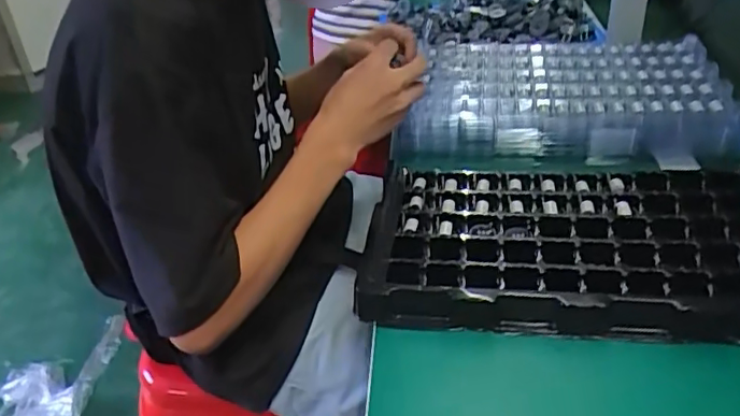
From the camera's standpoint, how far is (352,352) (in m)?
0.691

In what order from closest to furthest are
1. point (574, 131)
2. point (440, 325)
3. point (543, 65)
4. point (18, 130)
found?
1. point (440, 325)
2. point (574, 131)
3. point (543, 65)
4. point (18, 130)

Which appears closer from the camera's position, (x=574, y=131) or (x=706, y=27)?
(x=574, y=131)

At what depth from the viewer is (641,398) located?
436 millimetres

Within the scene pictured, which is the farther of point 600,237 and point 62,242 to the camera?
point 62,242

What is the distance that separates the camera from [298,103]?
89.0 cm

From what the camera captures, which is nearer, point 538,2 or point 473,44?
point 473,44

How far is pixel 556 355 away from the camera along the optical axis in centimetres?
48.2

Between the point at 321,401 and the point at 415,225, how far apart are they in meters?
0.250

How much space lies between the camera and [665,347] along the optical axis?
47.1 centimetres

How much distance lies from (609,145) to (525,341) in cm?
28.0

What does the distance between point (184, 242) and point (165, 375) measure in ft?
1.142

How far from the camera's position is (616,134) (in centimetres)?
67.1

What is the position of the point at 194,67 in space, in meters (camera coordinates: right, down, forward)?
(-0.162, -0.130, 0.581)

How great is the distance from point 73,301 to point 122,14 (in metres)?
1.325

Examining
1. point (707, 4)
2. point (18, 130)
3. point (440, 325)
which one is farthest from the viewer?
point (18, 130)

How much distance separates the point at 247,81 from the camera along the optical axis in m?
0.656

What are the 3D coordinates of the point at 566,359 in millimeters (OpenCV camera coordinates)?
(148, 114, 478)

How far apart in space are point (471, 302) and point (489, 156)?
0.849ft

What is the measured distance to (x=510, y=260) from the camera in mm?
540

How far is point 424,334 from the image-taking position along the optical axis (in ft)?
1.697

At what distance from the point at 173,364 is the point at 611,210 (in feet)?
1.787

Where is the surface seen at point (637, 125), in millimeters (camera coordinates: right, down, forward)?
(282, -87, 670)
